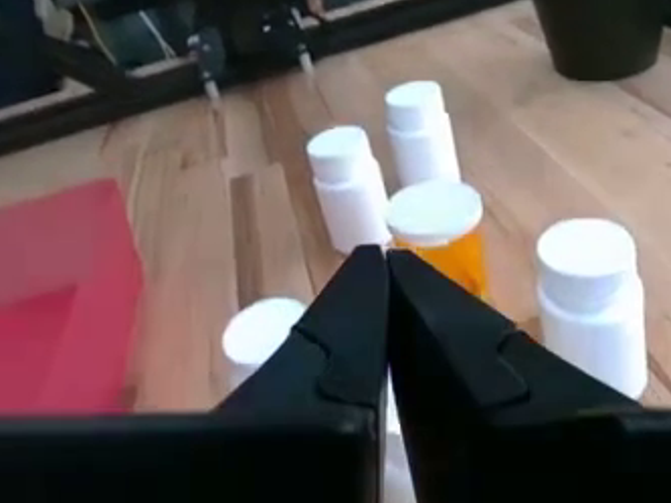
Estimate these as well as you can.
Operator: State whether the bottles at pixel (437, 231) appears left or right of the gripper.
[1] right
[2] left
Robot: 1
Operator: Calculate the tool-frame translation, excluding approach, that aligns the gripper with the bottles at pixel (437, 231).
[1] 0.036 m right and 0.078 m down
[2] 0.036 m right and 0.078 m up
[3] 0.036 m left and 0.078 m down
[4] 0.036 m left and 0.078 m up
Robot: 1
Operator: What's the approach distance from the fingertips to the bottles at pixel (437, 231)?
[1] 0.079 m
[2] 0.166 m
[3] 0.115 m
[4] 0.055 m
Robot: 2
